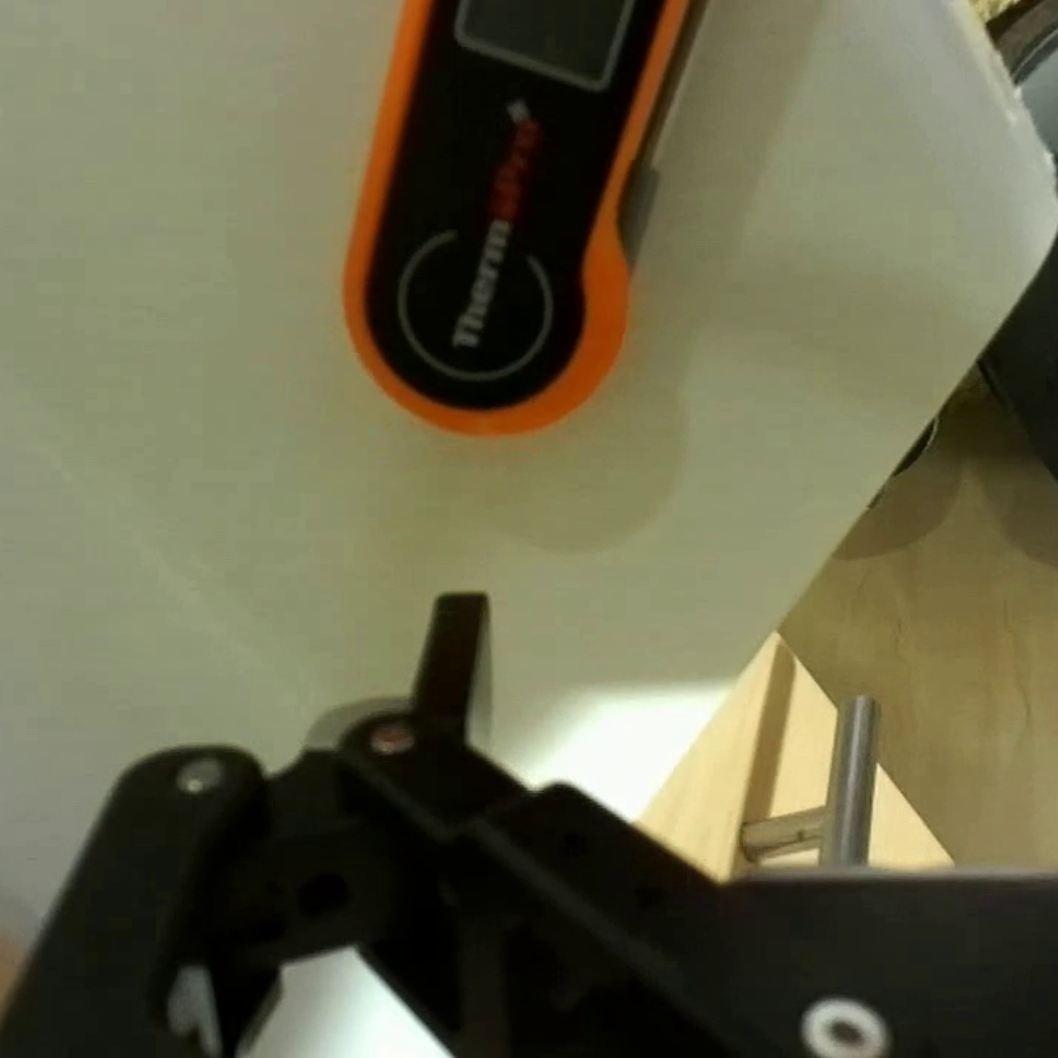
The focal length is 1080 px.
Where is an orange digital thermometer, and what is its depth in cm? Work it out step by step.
Location: (503, 203)
Edge pixels: (370, 168), (635, 229)
Apparent size = √((635 − 370)² + (229 − 168)²) = 272 px
Physical size ≈ 3.7 cm
Depth = focal length × physical size ÷ apparent size = 1080 × 3.7 ÷ 272 = 14.7 cm
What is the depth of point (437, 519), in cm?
18.6
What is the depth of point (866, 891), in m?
0.10
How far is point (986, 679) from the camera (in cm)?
67.5
